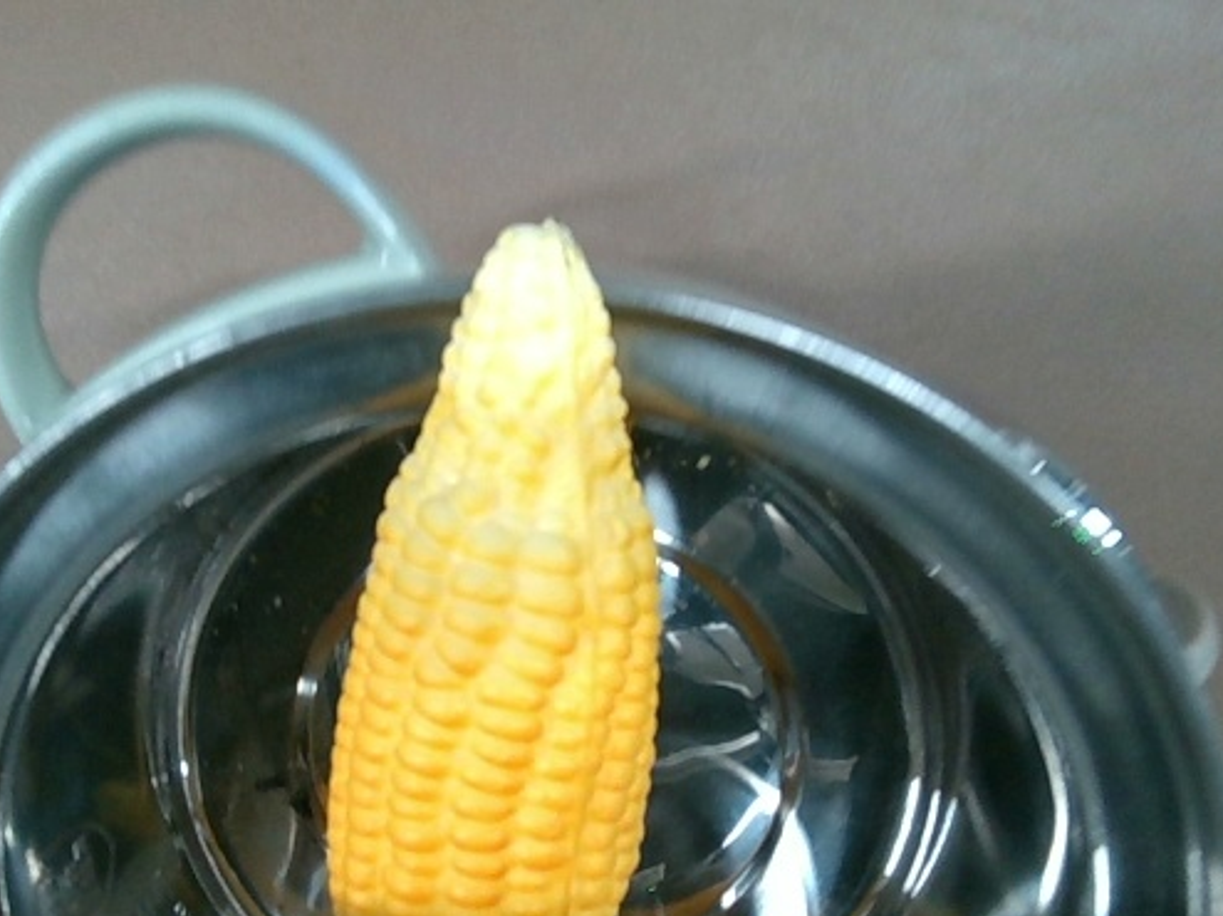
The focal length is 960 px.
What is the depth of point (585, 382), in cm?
11.3
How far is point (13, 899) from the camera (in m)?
0.18
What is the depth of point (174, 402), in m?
0.14
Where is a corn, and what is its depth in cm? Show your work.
Position in the image: (496, 719)
Opposite edges: (341, 693), (654, 730)
Size in the image = sqrt((654 - 341)^2 + (730 - 693)^2) = 315 px
Real size: about 4.0 cm
Depth = focal length * real size / size in the image = 960 * 4.0 / 315 = 12.2 cm
